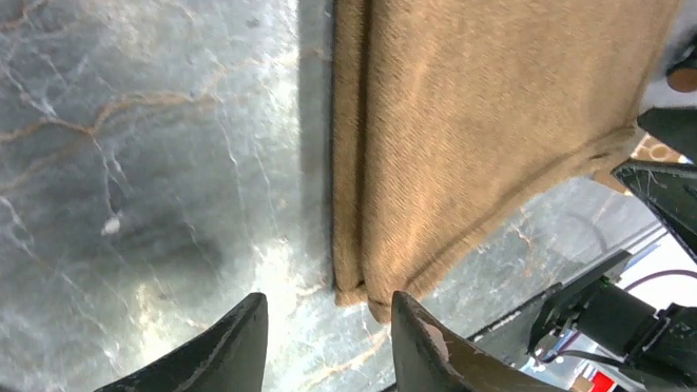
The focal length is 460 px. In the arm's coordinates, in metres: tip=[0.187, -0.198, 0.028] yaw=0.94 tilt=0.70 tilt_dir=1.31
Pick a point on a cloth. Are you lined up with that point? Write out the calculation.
Cloth: pixel (491, 77)
Where the gripper would land if it went straight down: (283, 261)
Error right in the image ~ 0.096 m
Error up in the image ~ 0.048 m
Image right, in the arm's axes = (cos(yaw), sin(yaw)) = (cos(0.94), sin(0.94)) = (0.590, 0.808)
Image up, in the arm's axes = (-sin(yaw), cos(yaw)) = (-0.808, 0.590)
Move = error right * image right + error up * image up = 0.096 * (0.590, 0.808) + 0.048 * (-0.808, 0.590) = (0.018, 0.106) m
Target = tip + move = (0.187, -0.198) + (0.018, 0.106) = (0.205, -0.092) m
Length of the move = sqrt(0.018**2 + 0.106**2) = 0.108 m
Lined up (within 0.02 m)? 0.108 >= 0.02, so no
